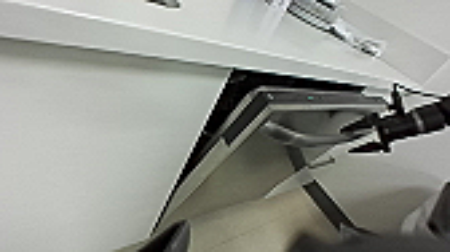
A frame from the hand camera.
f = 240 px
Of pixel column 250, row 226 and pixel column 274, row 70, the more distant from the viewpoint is pixel column 250, row 226.
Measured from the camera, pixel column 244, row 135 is 20.1 inches away.
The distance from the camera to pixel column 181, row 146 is 20.4 inches.
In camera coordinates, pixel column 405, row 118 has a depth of 22.9 inches.
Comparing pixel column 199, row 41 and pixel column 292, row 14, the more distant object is pixel column 292, row 14.
